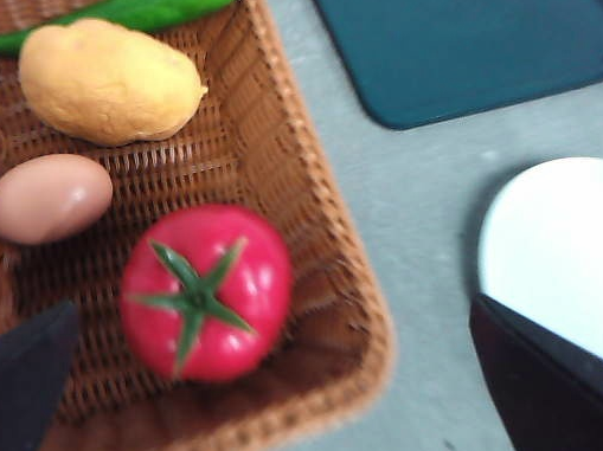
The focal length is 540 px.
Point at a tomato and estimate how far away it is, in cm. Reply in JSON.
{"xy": [205, 291], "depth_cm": 22.3}
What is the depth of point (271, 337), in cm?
23.8
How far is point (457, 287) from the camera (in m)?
0.332
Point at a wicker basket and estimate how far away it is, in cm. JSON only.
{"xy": [327, 193], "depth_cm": 27.2}
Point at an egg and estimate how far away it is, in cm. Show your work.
Location: (49, 198)
Opposite edges: (33, 159), (63, 238)
Size in pixels = √((63 − 33)² + (238 − 159)²) = 85 px
Physical size ≈ 4.2 cm
Depth = focal length × physical size / size in pixels = 540 × 4.2 / 85 = 26.7 cm
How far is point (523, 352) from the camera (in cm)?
9.9
